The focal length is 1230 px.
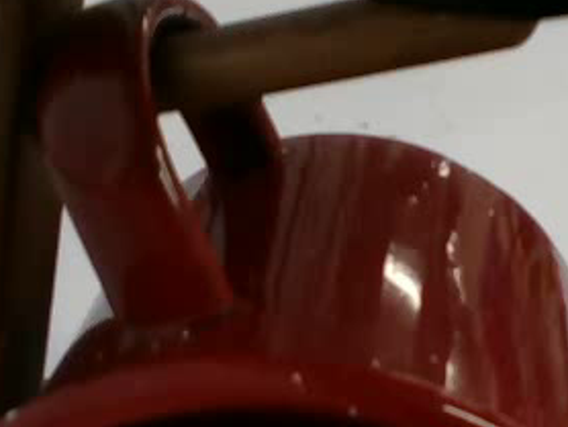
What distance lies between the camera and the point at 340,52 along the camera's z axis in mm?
134

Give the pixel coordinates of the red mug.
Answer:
(405, 301)

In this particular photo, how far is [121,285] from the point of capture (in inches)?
5.29

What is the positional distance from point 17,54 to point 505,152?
0.35 m

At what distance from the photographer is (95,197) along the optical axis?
134mm

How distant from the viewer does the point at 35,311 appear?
176 millimetres

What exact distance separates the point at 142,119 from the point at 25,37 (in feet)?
0.07

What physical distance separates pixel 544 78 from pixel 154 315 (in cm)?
43.9

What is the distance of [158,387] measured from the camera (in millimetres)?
121

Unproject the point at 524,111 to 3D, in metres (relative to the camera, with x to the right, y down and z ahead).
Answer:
(0.100, -0.043, 0.515)

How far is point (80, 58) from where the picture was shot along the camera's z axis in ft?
0.45

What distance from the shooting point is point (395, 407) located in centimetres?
11.7

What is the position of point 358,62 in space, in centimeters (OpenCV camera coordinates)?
(0.8, -1.6, 13.4)

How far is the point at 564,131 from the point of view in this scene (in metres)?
0.51

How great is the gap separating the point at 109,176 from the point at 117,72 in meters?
0.01
